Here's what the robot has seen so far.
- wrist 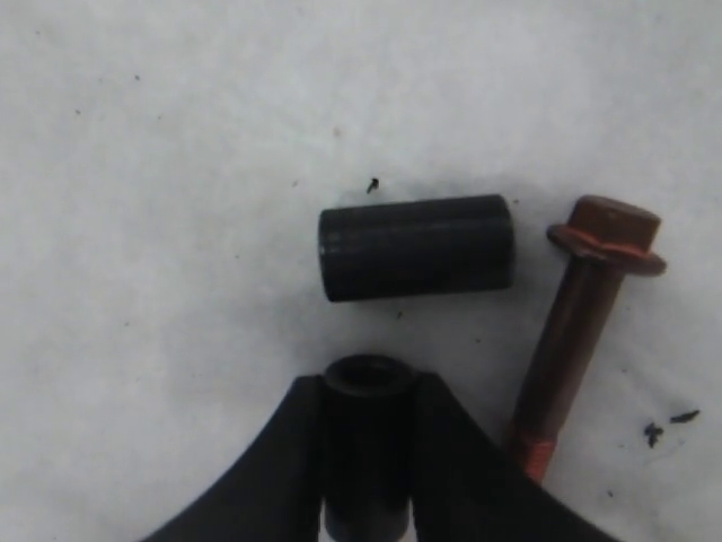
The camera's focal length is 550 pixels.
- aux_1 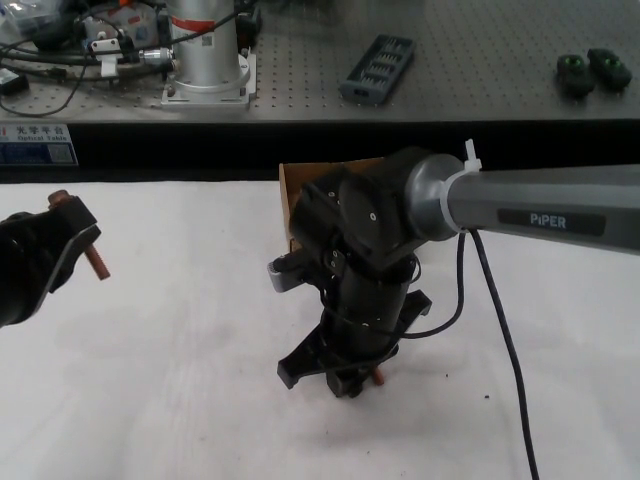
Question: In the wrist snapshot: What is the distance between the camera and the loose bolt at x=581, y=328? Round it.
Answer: 10 centimetres from the camera.

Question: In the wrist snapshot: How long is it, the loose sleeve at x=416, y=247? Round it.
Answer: 4 centimetres end to end.

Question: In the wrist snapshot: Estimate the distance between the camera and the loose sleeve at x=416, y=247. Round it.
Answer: 10 centimetres from the camera.

